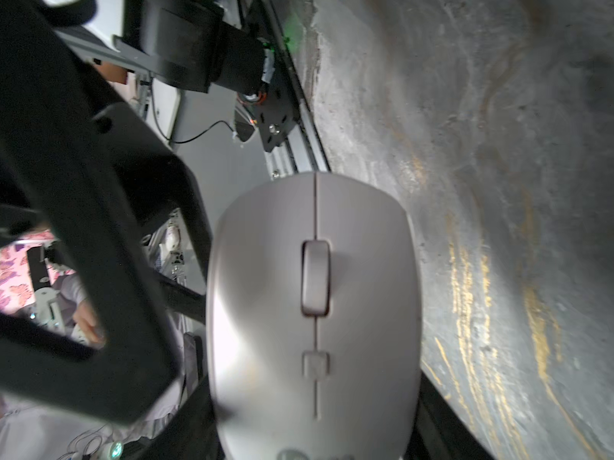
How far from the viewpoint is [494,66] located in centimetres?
15.1

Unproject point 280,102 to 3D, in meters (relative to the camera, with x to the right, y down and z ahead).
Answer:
(-0.031, -0.142, 0.306)

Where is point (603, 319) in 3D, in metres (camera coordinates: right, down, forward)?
(0.143, 0.040, 0.121)

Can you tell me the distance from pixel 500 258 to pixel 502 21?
13.2 cm

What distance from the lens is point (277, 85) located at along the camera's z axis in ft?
1.016

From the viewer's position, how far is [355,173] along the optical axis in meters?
0.234

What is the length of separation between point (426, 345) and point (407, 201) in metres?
0.100

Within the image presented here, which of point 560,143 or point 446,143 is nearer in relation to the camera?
point 560,143

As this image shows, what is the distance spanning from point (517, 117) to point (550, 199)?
0.154 ft

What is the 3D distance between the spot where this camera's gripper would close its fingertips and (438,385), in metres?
0.041

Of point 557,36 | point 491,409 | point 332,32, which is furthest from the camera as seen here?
point 332,32

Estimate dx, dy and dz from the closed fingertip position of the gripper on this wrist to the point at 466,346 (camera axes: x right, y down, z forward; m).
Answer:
(0.101, 0.022, 0.071)

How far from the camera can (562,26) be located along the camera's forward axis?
128 mm

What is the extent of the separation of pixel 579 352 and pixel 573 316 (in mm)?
17

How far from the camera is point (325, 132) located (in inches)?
10.29

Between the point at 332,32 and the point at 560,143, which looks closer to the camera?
the point at 560,143

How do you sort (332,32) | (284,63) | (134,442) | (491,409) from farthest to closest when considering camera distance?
(134,442) → (284,63) → (332,32) → (491,409)

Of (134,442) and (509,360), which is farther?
(134,442)

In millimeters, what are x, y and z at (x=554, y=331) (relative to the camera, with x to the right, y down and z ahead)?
(132, 50, 135)

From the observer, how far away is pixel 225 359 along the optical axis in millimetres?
63

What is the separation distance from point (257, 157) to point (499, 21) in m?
0.279

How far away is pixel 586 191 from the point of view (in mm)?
124

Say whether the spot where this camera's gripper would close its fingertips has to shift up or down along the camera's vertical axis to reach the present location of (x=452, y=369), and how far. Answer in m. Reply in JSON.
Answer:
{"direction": "down", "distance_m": 0.039}

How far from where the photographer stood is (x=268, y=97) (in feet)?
1.064

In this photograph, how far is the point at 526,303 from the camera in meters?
0.143

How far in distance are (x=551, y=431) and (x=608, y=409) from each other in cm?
2.9

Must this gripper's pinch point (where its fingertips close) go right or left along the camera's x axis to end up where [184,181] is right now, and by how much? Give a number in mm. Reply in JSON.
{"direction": "left", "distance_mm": 66}
